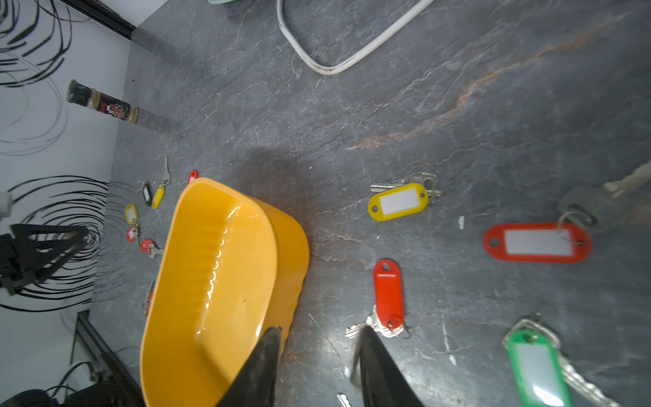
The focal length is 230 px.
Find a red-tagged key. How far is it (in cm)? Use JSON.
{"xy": [387, 282], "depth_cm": 18.5}
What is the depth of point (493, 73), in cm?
16.3
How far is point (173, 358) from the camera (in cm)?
28.4
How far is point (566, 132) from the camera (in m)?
0.140
